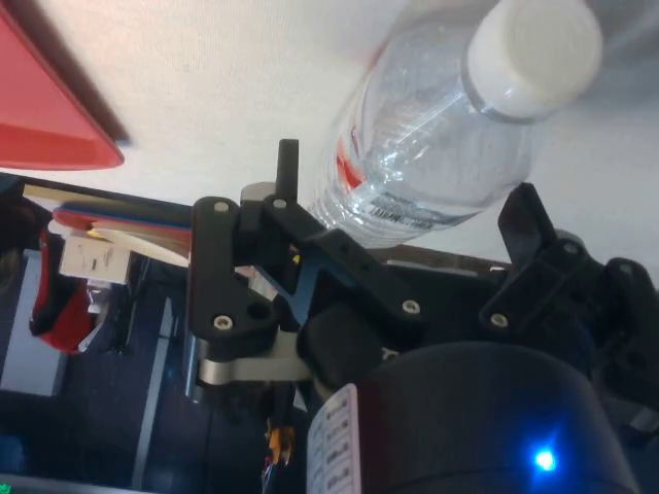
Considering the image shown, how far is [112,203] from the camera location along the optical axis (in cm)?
127.5

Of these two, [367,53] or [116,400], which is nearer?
[367,53]

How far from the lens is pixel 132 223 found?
4.145 feet

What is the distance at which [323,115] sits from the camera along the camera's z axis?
33.3 centimetres

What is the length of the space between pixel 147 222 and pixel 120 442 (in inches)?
136.47

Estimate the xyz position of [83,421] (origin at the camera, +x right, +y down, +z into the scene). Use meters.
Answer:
(-1.671, 1.103, 4.264)

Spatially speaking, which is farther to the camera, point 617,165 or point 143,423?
point 143,423

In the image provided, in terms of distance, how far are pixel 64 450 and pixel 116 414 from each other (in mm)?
404

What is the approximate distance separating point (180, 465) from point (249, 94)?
4.382 meters

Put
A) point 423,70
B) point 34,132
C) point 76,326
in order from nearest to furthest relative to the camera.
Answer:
1. point 423,70
2. point 34,132
3. point 76,326

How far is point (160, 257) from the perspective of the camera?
1.429 metres

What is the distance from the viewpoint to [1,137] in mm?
459

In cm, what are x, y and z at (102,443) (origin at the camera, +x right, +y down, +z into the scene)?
(-154.6, 124.9, 426.5)

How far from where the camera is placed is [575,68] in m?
0.158

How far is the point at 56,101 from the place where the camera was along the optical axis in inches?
15.02

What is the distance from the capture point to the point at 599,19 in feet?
0.654

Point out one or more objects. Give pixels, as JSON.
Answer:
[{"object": "clear bottle", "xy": [438, 154]}]

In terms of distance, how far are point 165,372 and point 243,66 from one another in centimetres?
429.6
